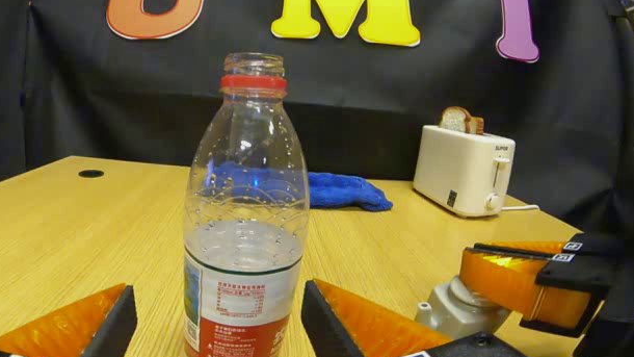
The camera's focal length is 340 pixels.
Is the point at (67,185) less than 20 centimetres away from where the picture was taken? (yes/no)
=> No.
Please identify which of the point at (90,305) and the point at (18,350) is nearest the camera.
=> point at (18,350)
Is the point at (90,349) nearer to the camera than the teapot lid @ (464,306), or the other way round?
=> point at (90,349)
What depth does the camera see the point at (217,8) at? Use cm. Round it. Leave out the unit.
=> 59
Please tell me the depth of the point at (222,189) as seen from the camera. Use cm. Round it. Leave out the unit.
=> 13
